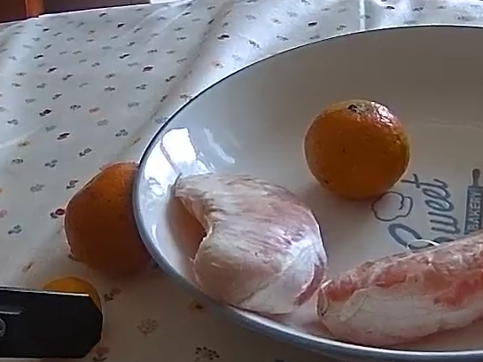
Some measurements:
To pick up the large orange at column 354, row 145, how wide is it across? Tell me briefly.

I'd put it at 3.8 cm.

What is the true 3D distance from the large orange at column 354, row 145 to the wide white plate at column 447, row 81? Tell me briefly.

About 8.0 cm.

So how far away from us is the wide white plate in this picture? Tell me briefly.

Roughly 27.8 cm from the viewpoint.

